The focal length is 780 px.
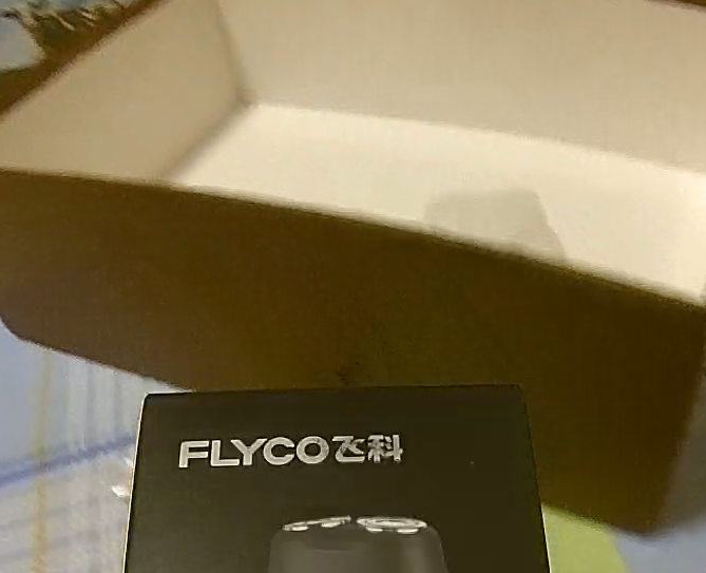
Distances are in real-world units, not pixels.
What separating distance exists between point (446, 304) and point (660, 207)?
225 mm

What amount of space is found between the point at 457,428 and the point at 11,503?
0.26 meters

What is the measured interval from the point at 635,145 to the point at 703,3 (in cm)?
10.0

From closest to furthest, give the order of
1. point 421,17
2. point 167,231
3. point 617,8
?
point 167,231 → point 617,8 → point 421,17

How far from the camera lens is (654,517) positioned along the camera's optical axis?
25.3cm

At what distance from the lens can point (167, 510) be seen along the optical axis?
126mm

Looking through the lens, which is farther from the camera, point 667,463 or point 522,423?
point 667,463

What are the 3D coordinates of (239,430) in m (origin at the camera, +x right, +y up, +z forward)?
(-0.020, -0.025, 0.136)

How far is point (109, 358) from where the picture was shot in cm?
36.9

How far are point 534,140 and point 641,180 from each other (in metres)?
0.07

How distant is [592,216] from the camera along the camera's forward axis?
0.40 m

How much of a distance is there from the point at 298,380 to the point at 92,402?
11.9 cm

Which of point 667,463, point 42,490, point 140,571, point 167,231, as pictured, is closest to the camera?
point 140,571

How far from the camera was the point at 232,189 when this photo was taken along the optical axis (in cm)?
47.4

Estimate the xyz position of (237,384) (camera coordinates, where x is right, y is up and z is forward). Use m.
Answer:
(-0.048, -0.041, 0.328)

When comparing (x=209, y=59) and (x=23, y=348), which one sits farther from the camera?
(x=209, y=59)

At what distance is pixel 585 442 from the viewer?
0.24 metres

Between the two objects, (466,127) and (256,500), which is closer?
(256,500)

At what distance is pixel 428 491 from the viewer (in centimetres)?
12.7

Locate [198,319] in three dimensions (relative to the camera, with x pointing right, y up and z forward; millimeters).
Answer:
(-60, -12, 306)

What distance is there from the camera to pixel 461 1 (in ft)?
1.39

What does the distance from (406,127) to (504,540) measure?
40.3 cm

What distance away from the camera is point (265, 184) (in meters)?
0.47
